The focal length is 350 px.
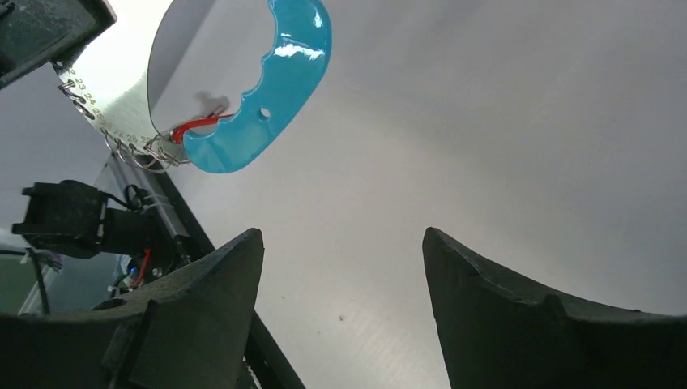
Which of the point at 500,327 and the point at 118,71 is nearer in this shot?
the point at 500,327

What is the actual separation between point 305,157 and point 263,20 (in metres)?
0.264

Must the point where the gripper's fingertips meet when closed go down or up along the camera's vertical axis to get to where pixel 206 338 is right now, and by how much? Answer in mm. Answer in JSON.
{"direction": "down", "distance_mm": 19}

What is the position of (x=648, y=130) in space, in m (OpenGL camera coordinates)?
(0.187, 0.039, -0.213)

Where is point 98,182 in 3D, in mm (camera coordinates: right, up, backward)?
(-513, 25, -712)

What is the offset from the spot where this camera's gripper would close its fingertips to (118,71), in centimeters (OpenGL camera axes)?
(-11.5, 8.0, -2.8)

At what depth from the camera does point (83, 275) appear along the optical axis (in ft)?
2.057

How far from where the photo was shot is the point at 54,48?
16.7cm

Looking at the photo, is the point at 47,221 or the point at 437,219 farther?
the point at 47,221

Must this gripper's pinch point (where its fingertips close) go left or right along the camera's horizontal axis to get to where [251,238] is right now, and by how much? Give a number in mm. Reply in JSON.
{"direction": "left", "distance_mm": 33}

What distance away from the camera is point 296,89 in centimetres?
15.3

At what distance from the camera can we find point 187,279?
0.090 meters

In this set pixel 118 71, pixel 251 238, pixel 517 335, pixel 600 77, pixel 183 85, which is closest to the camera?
pixel 517 335

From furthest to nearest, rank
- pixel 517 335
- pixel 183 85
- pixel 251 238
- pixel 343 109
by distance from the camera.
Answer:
pixel 183 85 > pixel 343 109 > pixel 251 238 > pixel 517 335

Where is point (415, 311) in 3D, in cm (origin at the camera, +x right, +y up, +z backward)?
(5.3, -9.0, -26.7)

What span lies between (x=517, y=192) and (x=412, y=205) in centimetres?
8.1

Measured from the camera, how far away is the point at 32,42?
6.53 inches

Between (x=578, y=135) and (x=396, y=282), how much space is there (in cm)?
16.8

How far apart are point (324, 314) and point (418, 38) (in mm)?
276

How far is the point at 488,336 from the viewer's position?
3.28 inches

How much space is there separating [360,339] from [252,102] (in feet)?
0.696

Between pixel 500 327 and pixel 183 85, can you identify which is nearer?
pixel 500 327

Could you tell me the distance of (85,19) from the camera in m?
0.158

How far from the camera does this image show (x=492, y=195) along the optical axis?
25.7 centimetres

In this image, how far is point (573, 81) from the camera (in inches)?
9.67

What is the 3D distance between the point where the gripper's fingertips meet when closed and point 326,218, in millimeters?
194

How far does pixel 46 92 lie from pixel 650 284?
0.842 metres
